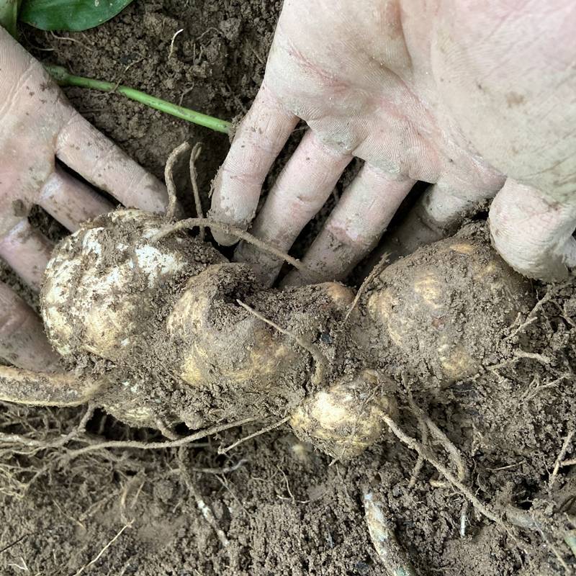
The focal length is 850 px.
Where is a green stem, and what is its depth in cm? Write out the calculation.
Position in the image: (139, 97)
Endpoints: (45, 67), (230, 127)
Size in the image = sqrt((230 - 45)^2 + (127 - 67)^2) = 194 px
Actual size ≈ 8.3 cm
Distance from the camera = focal length * actual size / size in the image = 850 * 8.3 / 194 = 36.4 cm
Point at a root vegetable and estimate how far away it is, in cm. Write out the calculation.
Position in the image: (444, 308)
Endpoints: (359, 340), (522, 278)
Size in the image = sqrt((522 - 359)^2 + (340 - 278)^2) = 174 px
Actual size ≈ 6.5 cm
Distance from the camera = focal length * actual size / size in the image = 850 * 6.5 / 174 = 31.8 cm
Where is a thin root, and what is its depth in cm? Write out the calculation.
Position in the image: (156, 443)
Endpoints: (65, 455), (254, 419)
Size in the image = sqrt((254 - 65)^2 + (455 - 419)^2) = 192 px
Actual size ≈ 7.9 cm
Distance from the camera = focal length * actual size / size in the image = 850 * 7.9 / 192 = 35.0 cm
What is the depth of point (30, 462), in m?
0.39
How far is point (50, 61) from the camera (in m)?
0.36
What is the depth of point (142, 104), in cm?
36.8
